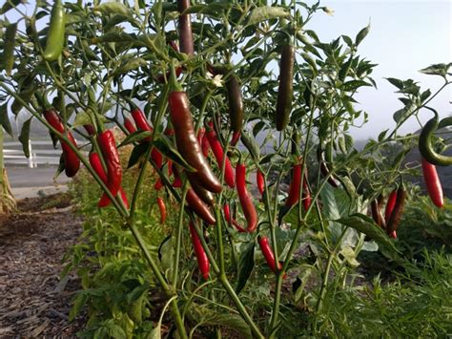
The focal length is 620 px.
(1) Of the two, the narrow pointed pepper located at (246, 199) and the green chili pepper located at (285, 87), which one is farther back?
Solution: The narrow pointed pepper.
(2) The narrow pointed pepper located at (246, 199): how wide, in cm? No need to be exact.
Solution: Maybe 2 centimeters.
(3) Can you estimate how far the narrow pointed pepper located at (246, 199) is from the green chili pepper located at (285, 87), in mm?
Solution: Straight line: 256 millimeters.
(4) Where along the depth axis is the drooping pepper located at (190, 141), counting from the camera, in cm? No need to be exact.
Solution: Around 77 centimeters.
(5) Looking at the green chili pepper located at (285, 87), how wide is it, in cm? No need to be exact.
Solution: 2 centimeters or so.
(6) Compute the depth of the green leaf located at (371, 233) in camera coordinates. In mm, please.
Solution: It's roughly 918 millimeters from the lens.
